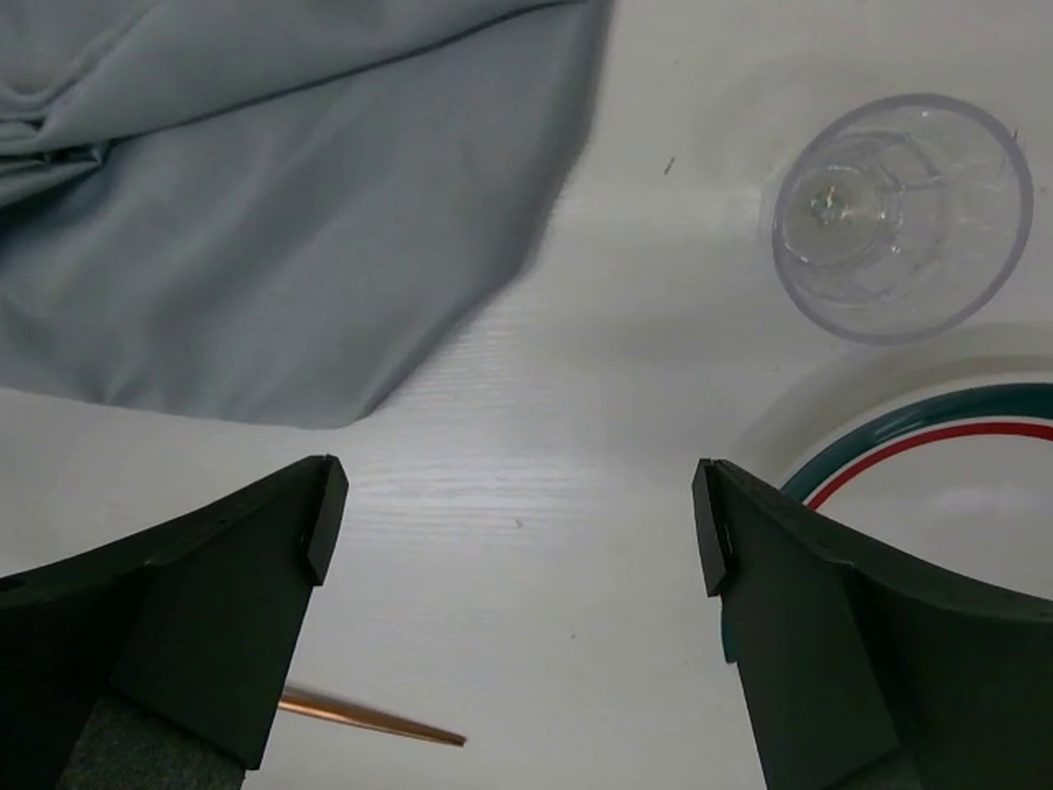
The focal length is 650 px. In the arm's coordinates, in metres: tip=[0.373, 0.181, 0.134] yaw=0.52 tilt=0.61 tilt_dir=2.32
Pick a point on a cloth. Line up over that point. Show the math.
Cloth: at (260, 196)
Where the gripper would land: (575, 361)
Gap right in the image ~ -0.124 m
Gap up in the image ~ 0.064 m
Image right, in the arm's axes = (cos(yaw), sin(yaw)) = (cos(0.52), sin(0.52)) = (0.868, 0.497)
Image up, in the arm's axes = (-sin(yaw), cos(yaw)) = (-0.497, 0.868)
Move = gap right * image right + gap up * image up = -0.124 * (0.868, 0.497) + 0.064 * (-0.497, 0.868) = (-0.139, -0.006) m
Goal = tip + move = (0.373, 0.181) + (-0.139, -0.006) = (0.234, 0.175) m
Length of the move = sqrt((-0.139)**2 + (-0.006)**2) = 0.139 m
Lined up before moving (within 0.02 m)? 0.139 >= 0.02, so no
